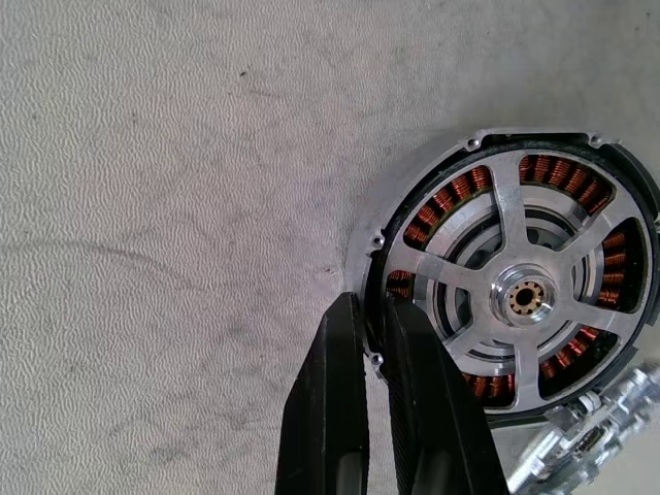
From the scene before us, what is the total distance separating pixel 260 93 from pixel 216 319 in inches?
2.74

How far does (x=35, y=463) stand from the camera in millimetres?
111

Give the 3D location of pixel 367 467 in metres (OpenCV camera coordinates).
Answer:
(0.006, 0.034, 0.061)

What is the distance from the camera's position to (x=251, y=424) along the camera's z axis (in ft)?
0.437

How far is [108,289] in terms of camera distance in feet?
0.368

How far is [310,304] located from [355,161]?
50 millimetres

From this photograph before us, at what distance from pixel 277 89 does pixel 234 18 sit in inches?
0.88

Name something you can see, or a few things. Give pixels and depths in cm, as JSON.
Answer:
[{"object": "housing", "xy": [510, 299], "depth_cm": 10.2}]

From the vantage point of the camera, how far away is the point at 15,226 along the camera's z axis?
4.04 inches

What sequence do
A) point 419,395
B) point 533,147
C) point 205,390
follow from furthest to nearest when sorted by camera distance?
point 205,390 > point 533,147 > point 419,395

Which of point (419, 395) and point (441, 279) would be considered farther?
point (441, 279)

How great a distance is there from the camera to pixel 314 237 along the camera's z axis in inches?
5.22

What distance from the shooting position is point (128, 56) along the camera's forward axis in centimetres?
10.7

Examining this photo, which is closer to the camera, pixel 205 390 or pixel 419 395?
pixel 419 395

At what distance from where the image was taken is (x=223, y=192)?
0.121 meters

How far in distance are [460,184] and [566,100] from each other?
95mm

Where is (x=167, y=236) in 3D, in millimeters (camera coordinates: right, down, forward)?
(-45, -2, 116)

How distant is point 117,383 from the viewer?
115 millimetres
